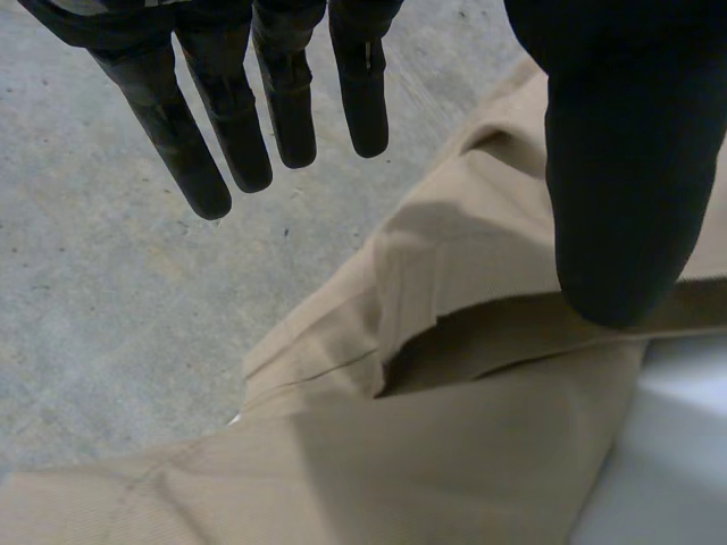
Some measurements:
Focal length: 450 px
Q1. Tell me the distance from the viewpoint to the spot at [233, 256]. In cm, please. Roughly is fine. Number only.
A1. 43

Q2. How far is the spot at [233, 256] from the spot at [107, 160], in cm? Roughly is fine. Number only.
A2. 14

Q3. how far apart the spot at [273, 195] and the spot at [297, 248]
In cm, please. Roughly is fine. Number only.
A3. 6

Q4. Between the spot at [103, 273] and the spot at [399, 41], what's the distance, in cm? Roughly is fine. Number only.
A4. 38

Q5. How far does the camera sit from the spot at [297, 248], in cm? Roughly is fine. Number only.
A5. 45

